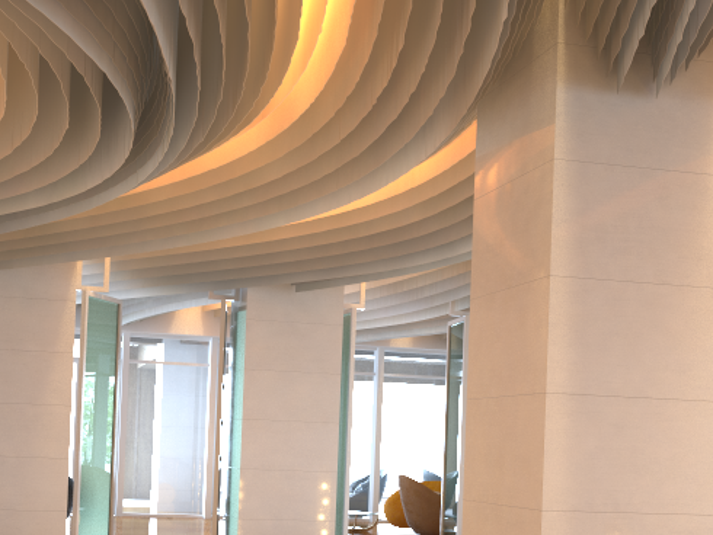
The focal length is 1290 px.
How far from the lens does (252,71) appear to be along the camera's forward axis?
902cm

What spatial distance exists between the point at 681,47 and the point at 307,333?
10001 mm

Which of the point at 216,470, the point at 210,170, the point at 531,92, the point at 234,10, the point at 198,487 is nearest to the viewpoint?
the point at 531,92

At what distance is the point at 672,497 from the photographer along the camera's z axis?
6.93m

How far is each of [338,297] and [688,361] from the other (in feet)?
31.8

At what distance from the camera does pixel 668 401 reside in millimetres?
6989

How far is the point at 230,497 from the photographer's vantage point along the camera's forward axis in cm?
1648

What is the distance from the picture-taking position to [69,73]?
8.41 metres

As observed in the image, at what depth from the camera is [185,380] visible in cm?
2355

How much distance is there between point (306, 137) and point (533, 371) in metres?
3.45

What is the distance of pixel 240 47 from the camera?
28.1ft

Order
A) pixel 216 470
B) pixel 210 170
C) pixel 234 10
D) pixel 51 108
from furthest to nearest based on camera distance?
pixel 216 470 > pixel 210 170 > pixel 51 108 > pixel 234 10

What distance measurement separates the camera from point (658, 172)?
23.4 feet

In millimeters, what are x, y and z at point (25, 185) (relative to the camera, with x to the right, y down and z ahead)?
(-2766, -676, 10941)

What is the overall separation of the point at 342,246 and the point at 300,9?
6.86 m

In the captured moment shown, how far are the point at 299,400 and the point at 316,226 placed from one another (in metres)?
3.18

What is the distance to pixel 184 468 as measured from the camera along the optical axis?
23.3m

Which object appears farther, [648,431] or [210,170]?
[210,170]

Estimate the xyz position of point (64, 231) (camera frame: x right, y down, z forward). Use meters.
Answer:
(-3.16, -0.38, 14.11)

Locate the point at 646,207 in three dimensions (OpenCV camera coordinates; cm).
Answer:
(158, -32, 710)

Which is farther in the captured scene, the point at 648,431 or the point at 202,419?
the point at 202,419

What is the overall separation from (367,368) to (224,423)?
9.60ft

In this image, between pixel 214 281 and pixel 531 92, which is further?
pixel 214 281
